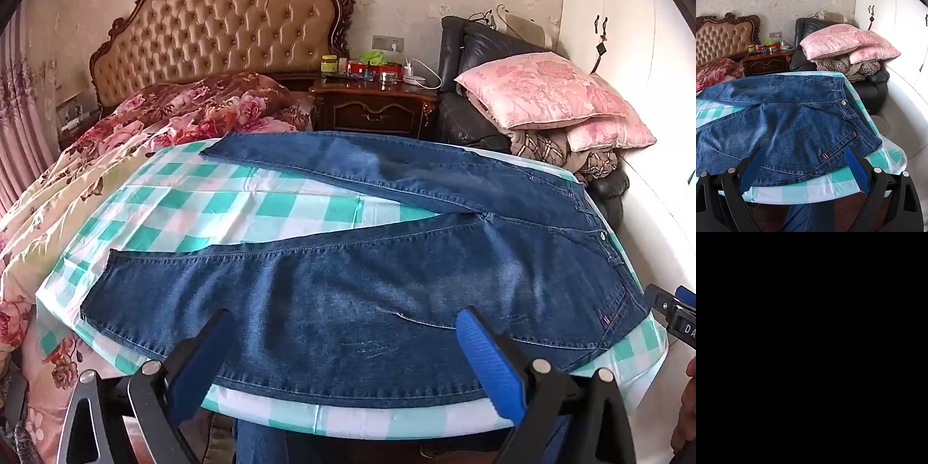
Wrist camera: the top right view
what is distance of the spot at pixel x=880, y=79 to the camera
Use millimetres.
Depth: 790 millimetres.
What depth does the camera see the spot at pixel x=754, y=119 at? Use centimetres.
Somewhere near 30.2 centimetres.
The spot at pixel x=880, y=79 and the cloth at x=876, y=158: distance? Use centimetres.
They're about 81.4 centimetres apart.
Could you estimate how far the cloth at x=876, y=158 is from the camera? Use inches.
I'd say 9.5 inches.
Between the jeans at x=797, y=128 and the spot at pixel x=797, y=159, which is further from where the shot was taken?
The jeans at x=797, y=128 sits farther back.
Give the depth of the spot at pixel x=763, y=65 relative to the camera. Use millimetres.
It's about 1001 millimetres away.
